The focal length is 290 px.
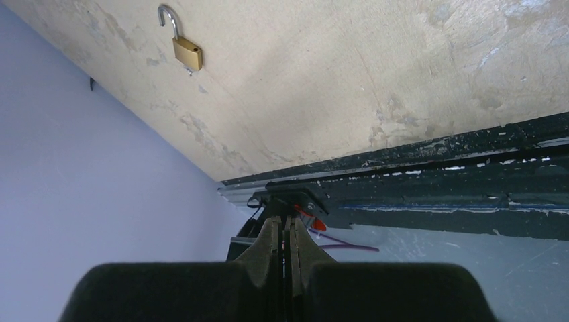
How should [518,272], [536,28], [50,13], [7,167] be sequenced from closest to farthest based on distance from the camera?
[536,28]
[518,272]
[50,13]
[7,167]

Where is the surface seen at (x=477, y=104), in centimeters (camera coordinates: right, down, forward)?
(14.6, -4.7, 22.5)

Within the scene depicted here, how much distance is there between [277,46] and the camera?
0.933 feet

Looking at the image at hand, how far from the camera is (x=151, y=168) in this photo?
72.1 cm

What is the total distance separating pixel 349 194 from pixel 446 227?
0.135 m

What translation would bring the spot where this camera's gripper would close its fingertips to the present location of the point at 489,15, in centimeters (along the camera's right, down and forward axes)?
(12.4, -11.7, 2.7)

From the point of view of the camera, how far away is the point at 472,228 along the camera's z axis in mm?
336

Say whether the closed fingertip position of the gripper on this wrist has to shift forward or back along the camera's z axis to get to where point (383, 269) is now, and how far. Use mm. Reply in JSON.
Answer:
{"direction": "back", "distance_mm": 114}

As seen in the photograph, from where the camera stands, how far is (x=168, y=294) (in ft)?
0.104

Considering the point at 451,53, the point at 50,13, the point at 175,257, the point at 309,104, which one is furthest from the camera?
the point at 175,257

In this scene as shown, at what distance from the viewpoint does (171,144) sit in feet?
2.346

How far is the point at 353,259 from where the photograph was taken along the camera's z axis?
0.598 m

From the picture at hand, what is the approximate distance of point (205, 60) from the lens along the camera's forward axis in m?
0.364

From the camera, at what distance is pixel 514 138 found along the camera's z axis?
231 millimetres

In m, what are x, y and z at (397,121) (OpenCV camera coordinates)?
(0.104, -0.042, 0.280)

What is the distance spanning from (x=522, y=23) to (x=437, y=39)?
0.047 metres

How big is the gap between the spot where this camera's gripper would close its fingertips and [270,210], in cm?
40.6

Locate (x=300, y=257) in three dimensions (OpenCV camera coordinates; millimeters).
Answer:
(3, 27, 86)

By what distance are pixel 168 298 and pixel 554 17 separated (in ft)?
0.748

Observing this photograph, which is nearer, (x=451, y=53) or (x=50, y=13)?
(x=451, y=53)

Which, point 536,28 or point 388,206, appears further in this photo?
point 388,206

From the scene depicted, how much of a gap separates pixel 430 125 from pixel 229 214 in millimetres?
654

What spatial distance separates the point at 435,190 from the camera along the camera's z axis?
1.063 ft

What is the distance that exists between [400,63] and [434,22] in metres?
0.040

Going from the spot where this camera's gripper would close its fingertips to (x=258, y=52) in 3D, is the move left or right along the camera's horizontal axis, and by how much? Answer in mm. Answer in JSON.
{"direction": "left", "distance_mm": 31}

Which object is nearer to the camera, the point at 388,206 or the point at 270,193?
the point at 388,206

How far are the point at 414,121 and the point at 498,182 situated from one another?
9.8 cm
